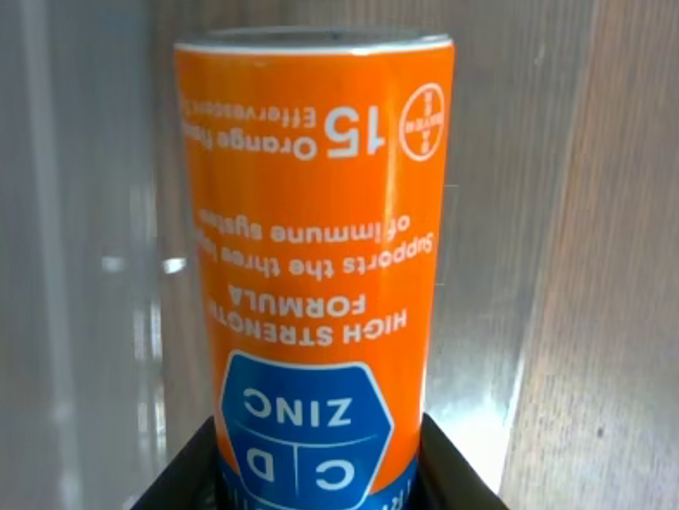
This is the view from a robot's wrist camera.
The depth of pixel (643, 153) is 164 mm.
Looking through the camera, pixel (199, 172) is about 62 mm away.
The distance from the camera to pixel (652, 403) is 196 mm.
Pixel (87, 441) is at a depth of 165 mm.
The depth at pixel (571, 75) is 152 mm.
